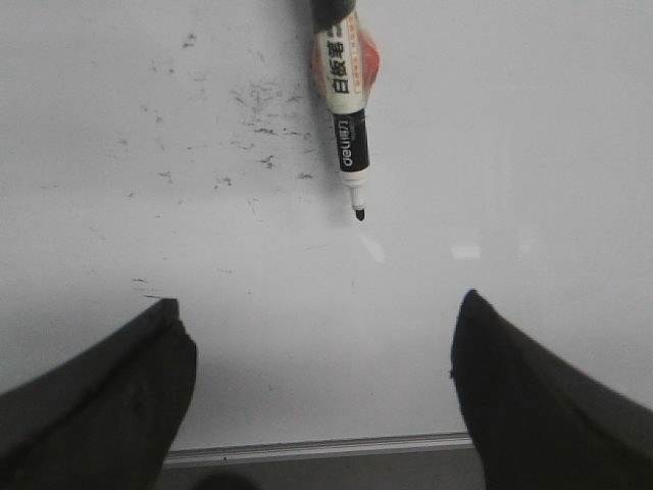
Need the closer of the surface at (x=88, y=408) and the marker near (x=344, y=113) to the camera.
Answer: the surface at (x=88, y=408)
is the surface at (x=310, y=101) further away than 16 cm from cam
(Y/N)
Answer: Y
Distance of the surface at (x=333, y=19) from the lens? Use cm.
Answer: 18.9 cm
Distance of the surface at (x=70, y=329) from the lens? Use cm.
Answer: 29.4 cm
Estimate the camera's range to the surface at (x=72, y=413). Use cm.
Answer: 7.0 cm
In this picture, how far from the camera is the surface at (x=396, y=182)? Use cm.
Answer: 25.8 cm
